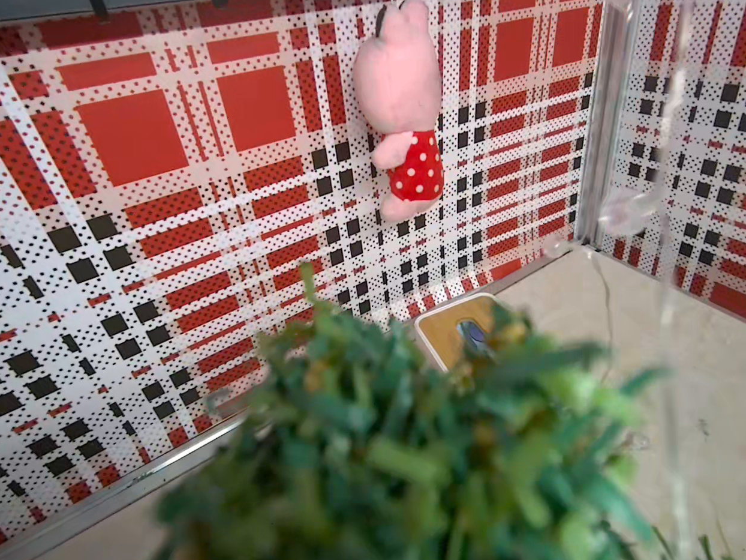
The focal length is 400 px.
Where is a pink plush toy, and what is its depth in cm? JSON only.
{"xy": [397, 64], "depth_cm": 37.8}
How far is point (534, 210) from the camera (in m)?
0.734
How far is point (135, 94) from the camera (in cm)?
35.8
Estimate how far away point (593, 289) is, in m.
0.655
